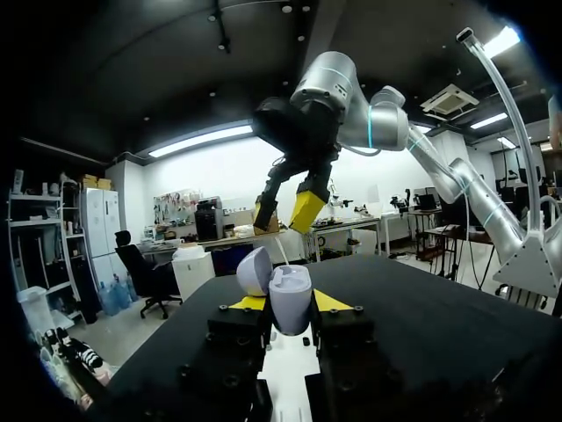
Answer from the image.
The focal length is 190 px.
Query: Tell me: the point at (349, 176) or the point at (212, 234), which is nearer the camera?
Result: The point at (212, 234).
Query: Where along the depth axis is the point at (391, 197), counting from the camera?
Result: The point at (391, 197) sits about 3.23 m away.
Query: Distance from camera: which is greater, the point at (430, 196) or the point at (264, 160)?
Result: That would be the point at (264, 160).
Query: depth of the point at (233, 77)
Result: The point at (233, 77) sits about 2.16 m away.
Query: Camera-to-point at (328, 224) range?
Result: About 2.42 m.
